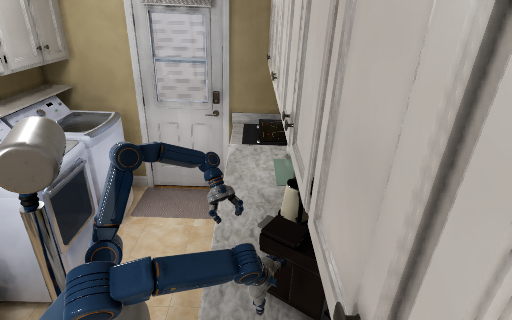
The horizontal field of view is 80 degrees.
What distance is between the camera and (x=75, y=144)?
224.4cm

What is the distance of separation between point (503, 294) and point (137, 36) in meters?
3.261

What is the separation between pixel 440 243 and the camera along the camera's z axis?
23.0cm

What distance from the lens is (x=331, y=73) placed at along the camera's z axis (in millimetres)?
564

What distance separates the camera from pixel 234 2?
9.137ft

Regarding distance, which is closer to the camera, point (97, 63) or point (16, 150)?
point (16, 150)

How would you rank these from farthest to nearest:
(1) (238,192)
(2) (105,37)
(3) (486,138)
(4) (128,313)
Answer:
(2) (105,37) > (1) (238,192) > (4) (128,313) > (3) (486,138)

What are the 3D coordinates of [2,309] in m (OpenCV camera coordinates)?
(-1.745, 1.029, 2.110)

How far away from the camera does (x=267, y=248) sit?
1106 millimetres

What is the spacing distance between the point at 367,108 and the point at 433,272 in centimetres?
23.5

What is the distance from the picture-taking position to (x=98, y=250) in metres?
0.987

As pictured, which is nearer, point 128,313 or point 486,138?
point 486,138

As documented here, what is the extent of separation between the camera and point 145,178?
11.709ft

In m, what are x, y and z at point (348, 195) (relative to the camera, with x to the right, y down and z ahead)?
(0.145, 0.055, 0.479)

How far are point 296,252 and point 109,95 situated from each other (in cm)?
285.7

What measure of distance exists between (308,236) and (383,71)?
0.828m

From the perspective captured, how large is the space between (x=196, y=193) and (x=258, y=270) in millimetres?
2924

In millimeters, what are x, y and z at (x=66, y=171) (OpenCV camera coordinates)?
(-1295, 79, 2095)

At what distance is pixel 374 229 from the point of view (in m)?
0.358

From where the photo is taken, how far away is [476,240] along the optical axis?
19.4 centimetres

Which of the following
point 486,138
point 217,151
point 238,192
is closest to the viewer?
point 486,138

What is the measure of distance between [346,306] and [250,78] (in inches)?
111.33

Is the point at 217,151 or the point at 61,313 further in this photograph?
the point at 217,151
